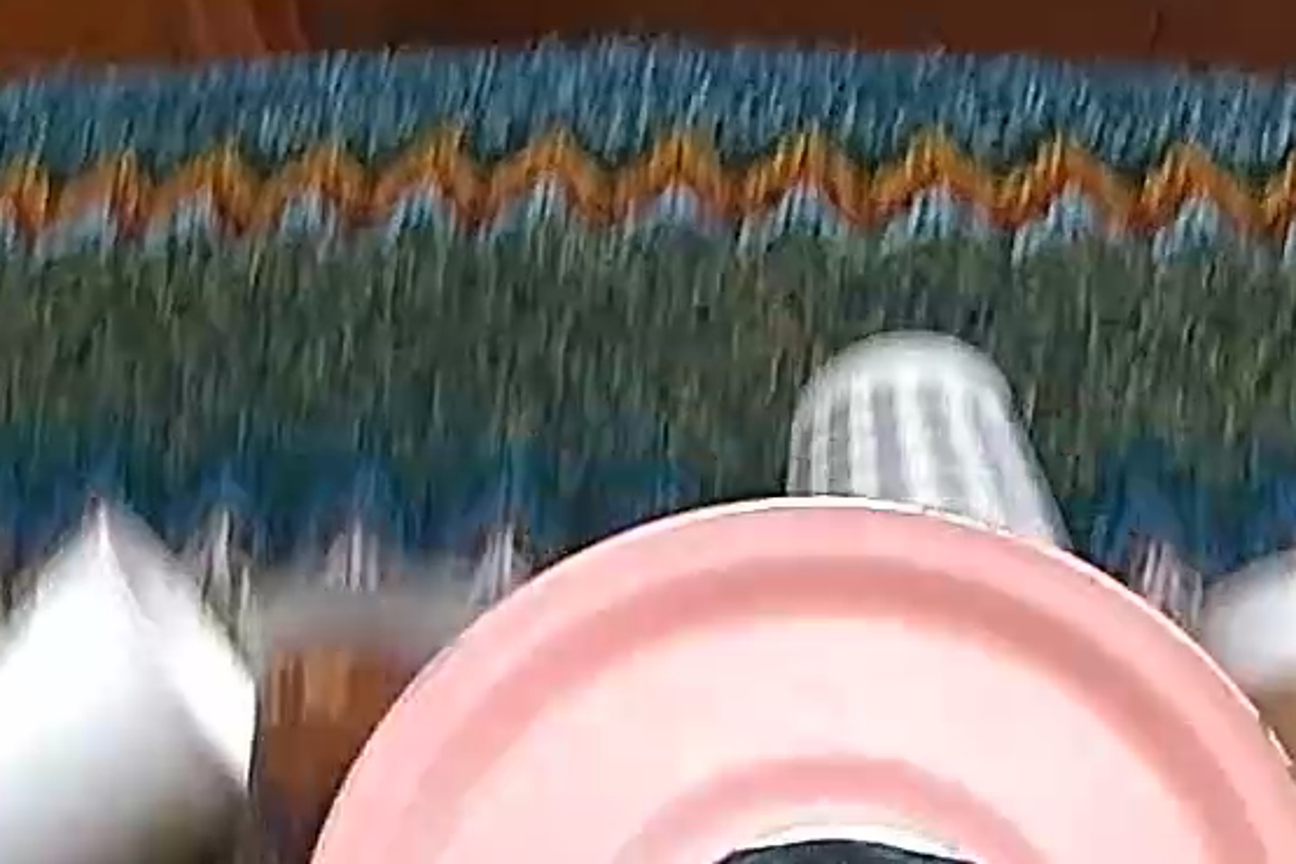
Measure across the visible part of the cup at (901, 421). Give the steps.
True size: about 5.3 cm
Opposite edges: (796, 400), (1030, 447)
Size in the image = sqrt((1030 - 796)^2 + (447 - 400)^2) = 239 px
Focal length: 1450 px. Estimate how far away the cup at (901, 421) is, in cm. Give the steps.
Depth = focal length * true size / size in the image = 1450 * 5.3 / 239 = 32.2 cm
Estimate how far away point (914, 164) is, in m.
0.431
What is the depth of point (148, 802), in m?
0.260
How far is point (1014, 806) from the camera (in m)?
0.086
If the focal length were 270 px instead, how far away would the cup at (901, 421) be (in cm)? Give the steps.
Depth = focal length * true size / size in the image = 270 * 5.3 / 239 = 6.0 cm
